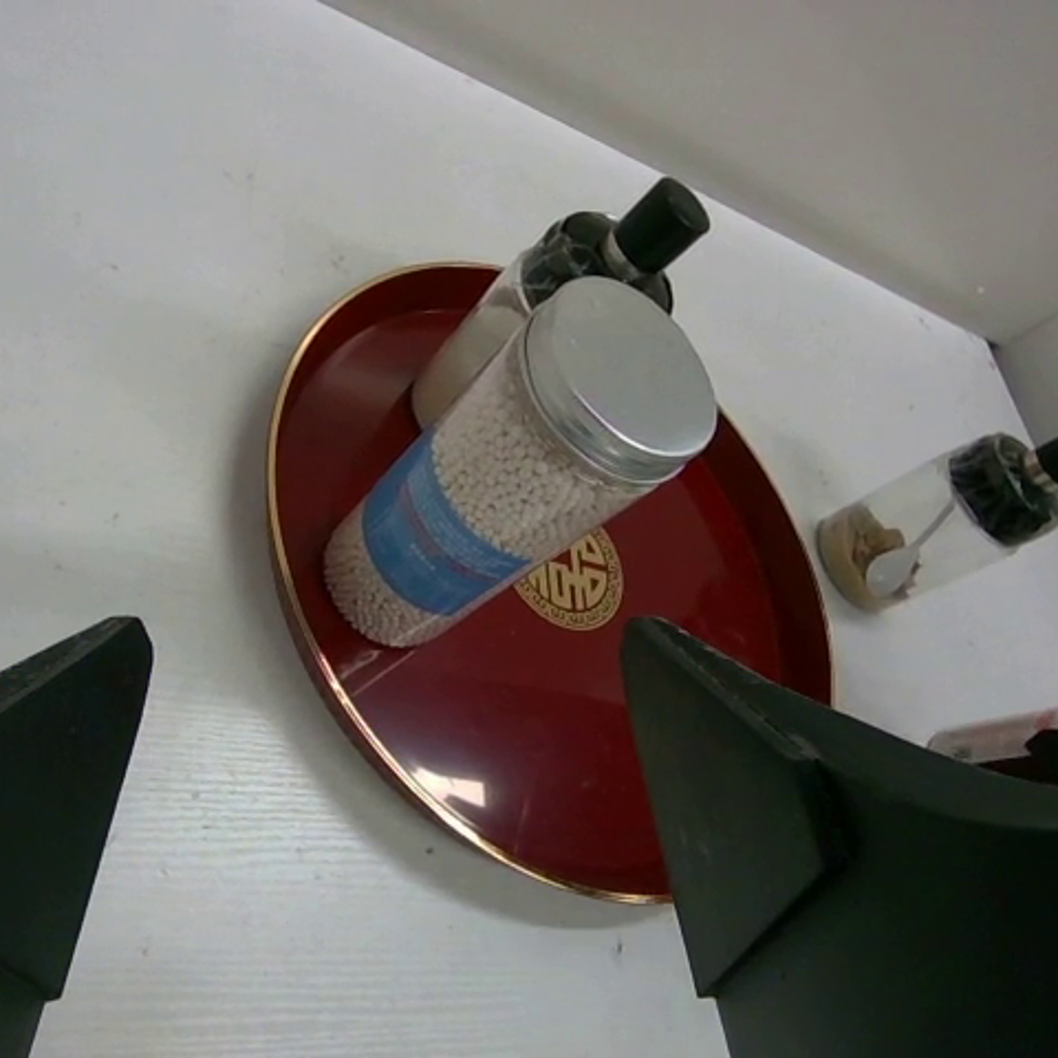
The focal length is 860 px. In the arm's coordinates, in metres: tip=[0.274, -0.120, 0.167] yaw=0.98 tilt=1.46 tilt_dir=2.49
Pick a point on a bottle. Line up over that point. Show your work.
Bottle: at (981, 501)
Going straight down, the gripper lands at: (147, 826)
Offset right in the image ~ 0.368 m
Offset up in the image ~ 0.182 m
Image right, in the arm's axes = (cos(yaw), sin(yaw)) = (cos(0.98), sin(0.98)) = (0.557, 0.830)
Image up, in the arm's axes = (-sin(yaw), cos(yaw)) = (-0.830, 0.557)
Move = offset right * image right + offset up * image up = 0.368 * (0.557, 0.830) + 0.182 * (-0.830, 0.557) = (0.054, 0.407) m
New position = tip + move = (0.274, -0.120) + (0.054, 0.407) = (0.328, 0.287) m
Length of the move = sqrt(0.054**2 + 0.407**2) = 0.411 m
Lined up to begin with (within 0.02 m)? 0.411 >= 0.02, so no
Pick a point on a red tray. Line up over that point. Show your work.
Red tray: at (497, 726)
Going straight down, the gripper lands at: (147, 826)
Offset right in the image ~ 0.128 m
Offset up in the image ~ 0.052 m
Image right, in the arm's axes = (cos(yaw), sin(yaw)) = (cos(0.98), sin(0.98)) = (0.557, 0.830)
Image up, in the arm's axes = (-sin(yaw), cos(yaw)) = (-0.830, 0.557)
Move = offset right * image right + offset up * image up = 0.128 * (0.557, 0.830) + 0.052 * (-0.830, 0.557) = (0.028, 0.135) m
New position = tip + move = (0.274, -0.120) + (0.028, 0.135) = (0.302, 0.015) m
Length of the move = sqrt(0.028**2 + 0.135**2) = 0.138 m
Lined up to begin with (within 0.02 m)? 0.138 >= 0.02, so no
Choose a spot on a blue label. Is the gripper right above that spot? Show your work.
Blue label: at (433, 560)
Going straight down, the gripper lands at: (147, 826)
Offset right in the image ~ 0.060 m
Offset up in the image ~ 0.075 m
Image right, in the arm's axes = (cos(yaw), sin(yaw)) = (cos(0.98), sin(0.98)) = (0.557, 0.830)
Image up, in the arm's axes = (-sin(yaw), cos(yaw)) = (-0.830, 0.557)
Move = offset right * image right + offset up * image up = 0.060 * (0.557, 0.830) + 0.075 * (-0.830, 0.557) = (-0.029, 0.092) m
New position = tip + move = (0.274, -0.120) + (-0.029, 0.092) = (0.245, -0.028) m
Length of the move = sqrt((-0.029)**2 + 0.092**2) = 0.096 m
Lined up (within 0.02 m)? 0.096 >= 0.02, so no
